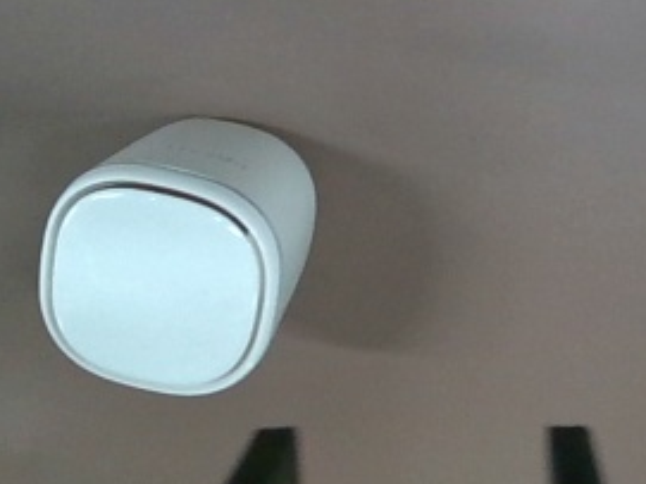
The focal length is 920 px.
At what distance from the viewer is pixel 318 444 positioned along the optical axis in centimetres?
72.5

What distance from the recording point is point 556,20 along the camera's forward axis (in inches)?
22.05

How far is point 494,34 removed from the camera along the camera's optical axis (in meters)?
0.57

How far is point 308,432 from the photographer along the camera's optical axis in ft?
2.37

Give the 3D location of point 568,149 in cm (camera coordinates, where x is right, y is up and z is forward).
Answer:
(16.2, 6.1, 59.2)

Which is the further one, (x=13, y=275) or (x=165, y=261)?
(x=13, y=275)

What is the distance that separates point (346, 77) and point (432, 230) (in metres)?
0.12

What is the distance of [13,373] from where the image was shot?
2.471ft

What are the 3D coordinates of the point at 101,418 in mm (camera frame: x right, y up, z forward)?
(-163, -131, 754)

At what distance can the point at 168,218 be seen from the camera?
1.707 feet

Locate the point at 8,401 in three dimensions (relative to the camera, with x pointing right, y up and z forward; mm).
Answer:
(-233, -118, 764)

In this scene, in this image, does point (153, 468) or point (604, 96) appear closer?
point (604, 96)

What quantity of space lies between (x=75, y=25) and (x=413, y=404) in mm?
355

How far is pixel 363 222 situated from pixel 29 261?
0.805 ft

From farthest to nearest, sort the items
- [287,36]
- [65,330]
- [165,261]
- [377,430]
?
[377,430] → [287,36] → [65,330] → [165,261]

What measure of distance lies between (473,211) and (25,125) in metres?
0.31

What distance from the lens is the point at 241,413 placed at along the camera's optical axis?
72.8cm

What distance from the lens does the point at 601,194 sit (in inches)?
23.62

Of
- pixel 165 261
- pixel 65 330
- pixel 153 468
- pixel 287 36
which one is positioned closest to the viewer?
pixel 165 261

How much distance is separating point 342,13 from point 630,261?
258 millimetres

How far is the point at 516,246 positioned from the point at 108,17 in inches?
12.28

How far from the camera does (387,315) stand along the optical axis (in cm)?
66.9

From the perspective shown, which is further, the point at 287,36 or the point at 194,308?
the point at 287,36
